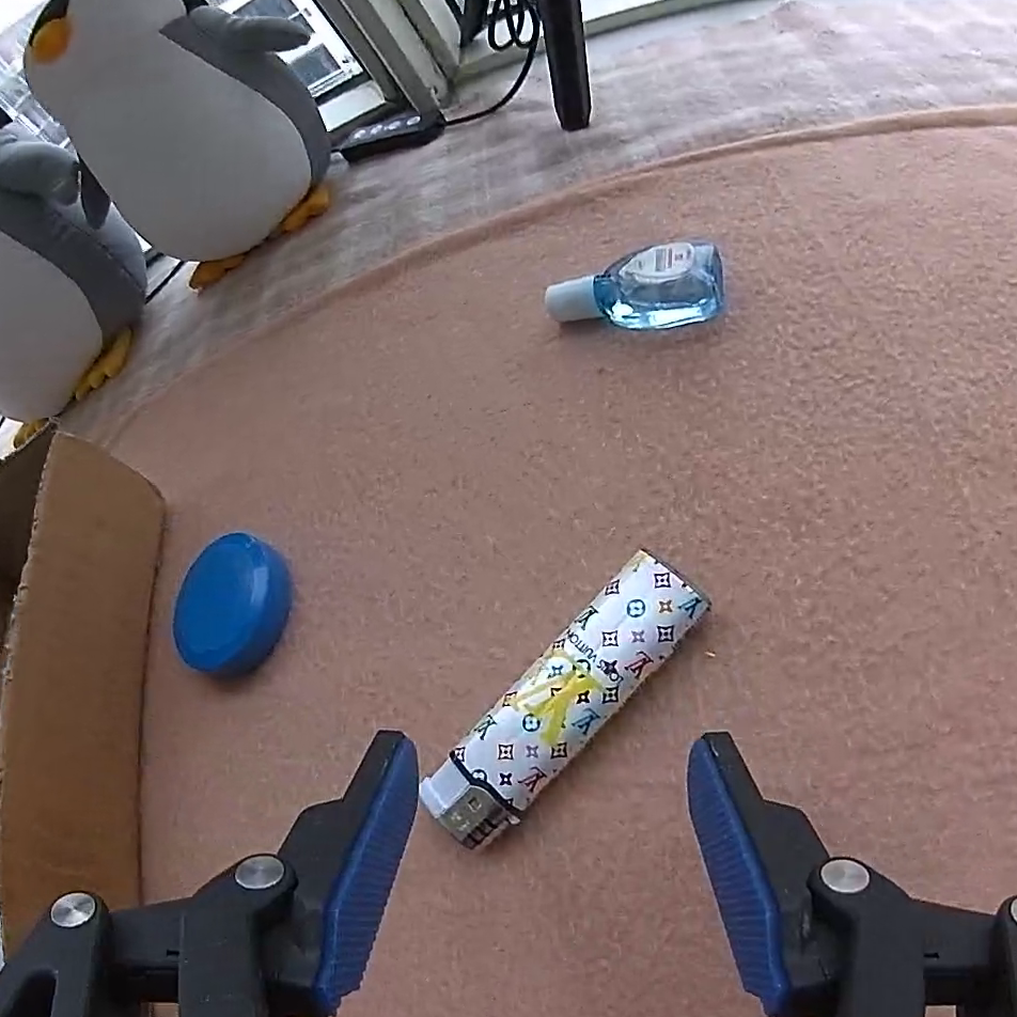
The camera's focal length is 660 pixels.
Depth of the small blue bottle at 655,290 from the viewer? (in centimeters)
17.9 cm

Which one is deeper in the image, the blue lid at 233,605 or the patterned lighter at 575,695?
the blue lid

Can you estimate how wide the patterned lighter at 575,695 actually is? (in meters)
0.022 m

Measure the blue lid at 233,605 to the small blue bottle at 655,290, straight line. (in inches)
6.5 in

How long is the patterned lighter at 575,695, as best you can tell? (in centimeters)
8.2 cm

